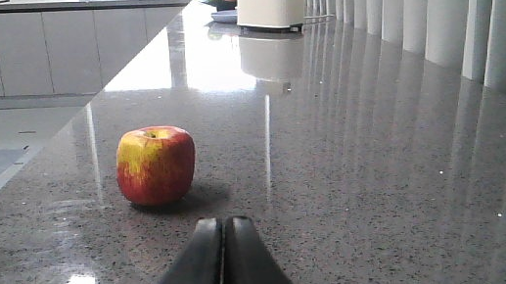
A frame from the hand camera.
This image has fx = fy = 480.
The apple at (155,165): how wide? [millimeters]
approximately 69 millimeters

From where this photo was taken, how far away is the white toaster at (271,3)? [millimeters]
approximately 1639 millimeters

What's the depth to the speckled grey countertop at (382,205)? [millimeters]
approximately 427 millimeters

